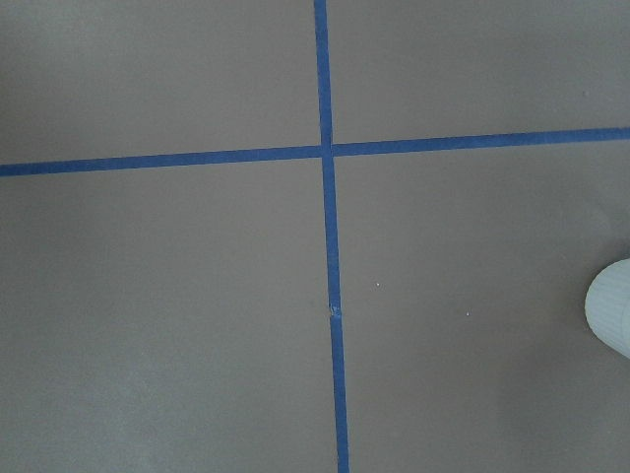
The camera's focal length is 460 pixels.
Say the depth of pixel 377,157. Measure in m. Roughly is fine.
I'd estimate 0.37 m.
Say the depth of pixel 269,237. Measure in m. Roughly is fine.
I'd estimate 0.38 m.
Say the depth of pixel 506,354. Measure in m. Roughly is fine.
I'd estimate 0.38 m.
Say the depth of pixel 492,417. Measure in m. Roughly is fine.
I'd estimate 0.39 m.
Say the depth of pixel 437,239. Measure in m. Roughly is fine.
I'd estimate 0.38 m.
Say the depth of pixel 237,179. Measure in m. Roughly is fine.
I'd estimate 0.38 m.
